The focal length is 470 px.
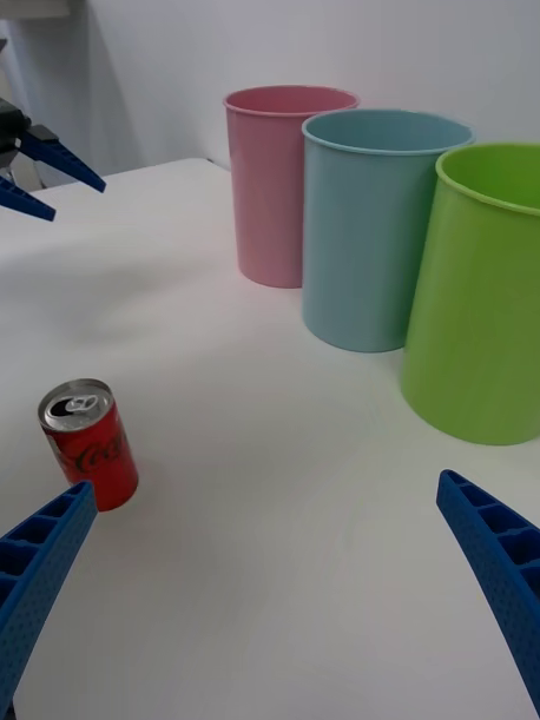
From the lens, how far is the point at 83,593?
1.056ft

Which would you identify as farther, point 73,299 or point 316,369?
point 73,299

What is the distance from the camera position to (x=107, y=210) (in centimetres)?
84.1

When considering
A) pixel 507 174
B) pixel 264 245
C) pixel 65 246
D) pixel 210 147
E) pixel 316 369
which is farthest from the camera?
pixel 210 147

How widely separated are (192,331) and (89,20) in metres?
1.308

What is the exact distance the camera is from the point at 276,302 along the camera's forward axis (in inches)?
23.88

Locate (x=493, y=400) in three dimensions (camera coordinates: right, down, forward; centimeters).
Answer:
(18.7, 3.4, 38.8)

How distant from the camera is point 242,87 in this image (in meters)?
0.880

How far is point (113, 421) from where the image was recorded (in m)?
0.330

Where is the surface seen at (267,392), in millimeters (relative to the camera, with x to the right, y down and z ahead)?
(-3, 34, 476)

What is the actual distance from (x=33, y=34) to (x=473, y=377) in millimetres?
2192

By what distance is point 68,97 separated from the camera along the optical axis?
1.737 metres

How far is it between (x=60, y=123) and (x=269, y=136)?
6.149 ft

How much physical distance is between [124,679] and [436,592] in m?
0.214

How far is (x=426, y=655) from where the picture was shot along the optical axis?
292mm

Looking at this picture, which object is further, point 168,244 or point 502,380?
point 168,244

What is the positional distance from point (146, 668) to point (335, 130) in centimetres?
51.6

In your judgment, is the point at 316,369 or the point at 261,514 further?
the point at 316,369

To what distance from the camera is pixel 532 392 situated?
377 mm

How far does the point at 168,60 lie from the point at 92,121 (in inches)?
28.05

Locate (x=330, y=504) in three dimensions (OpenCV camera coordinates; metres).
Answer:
(0.049, 0.118, 0.377)

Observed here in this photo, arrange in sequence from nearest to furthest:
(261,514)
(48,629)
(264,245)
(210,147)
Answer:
(48,629)
(261,514)
(264,245)
(210,147)

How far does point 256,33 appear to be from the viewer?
792 mm
